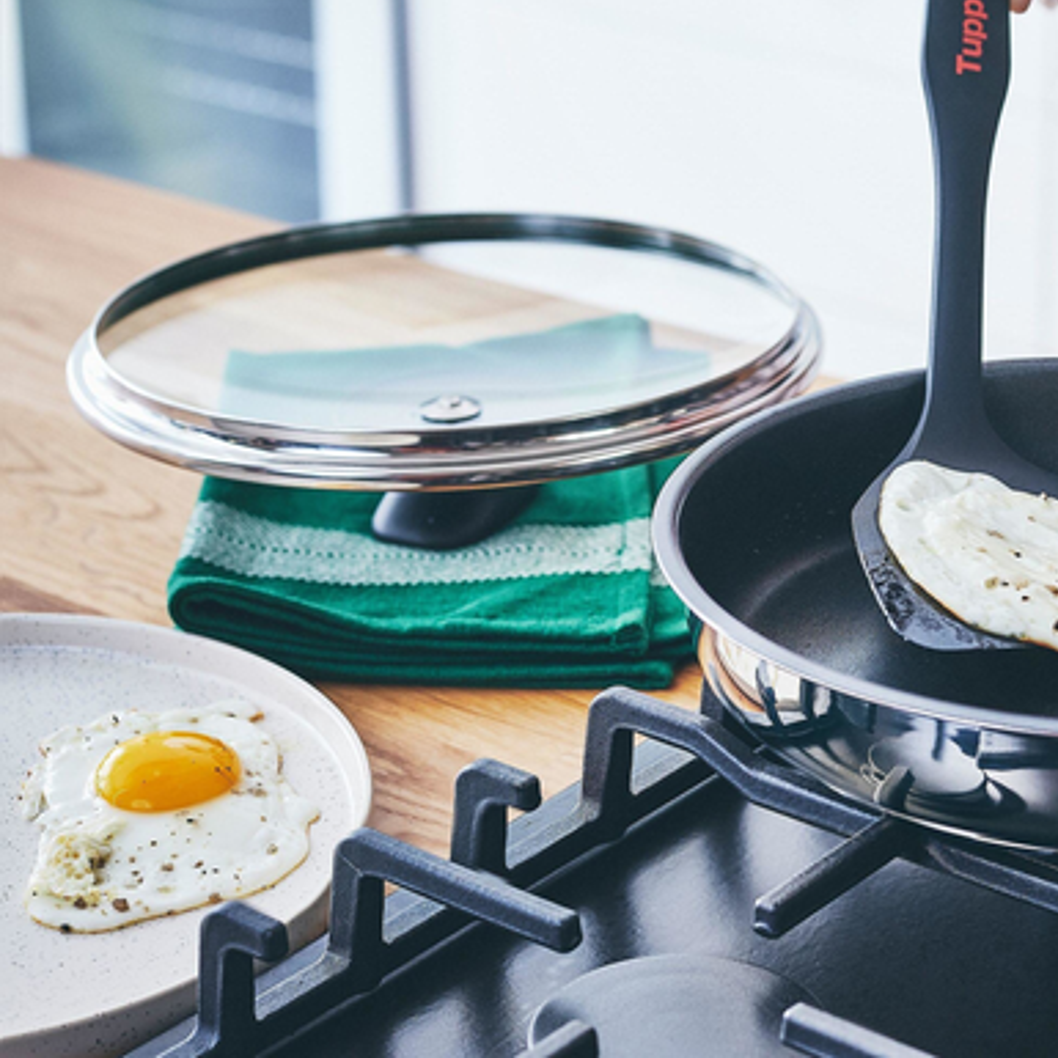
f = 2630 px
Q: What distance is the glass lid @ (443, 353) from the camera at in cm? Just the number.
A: 102.1
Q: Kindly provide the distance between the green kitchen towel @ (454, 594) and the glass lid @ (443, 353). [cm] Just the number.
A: 14.2
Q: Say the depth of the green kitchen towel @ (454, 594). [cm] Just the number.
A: 91.2
